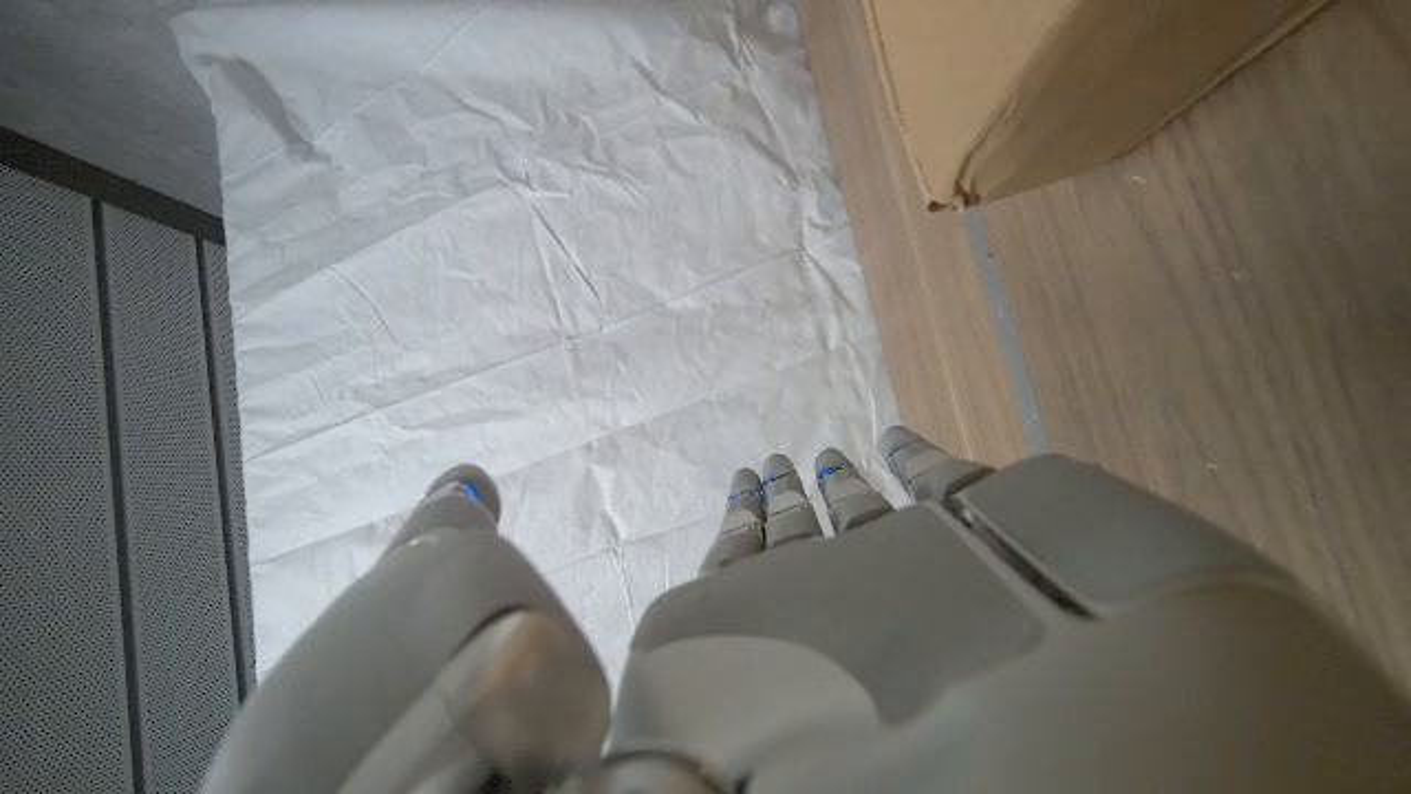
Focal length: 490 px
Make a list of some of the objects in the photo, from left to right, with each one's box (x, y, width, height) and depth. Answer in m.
1. white crumpled sheet: [174, 0, 723, 673], 0.584 m
2. brown cardboard box: [864, 0, 463, 210], 0.107 m

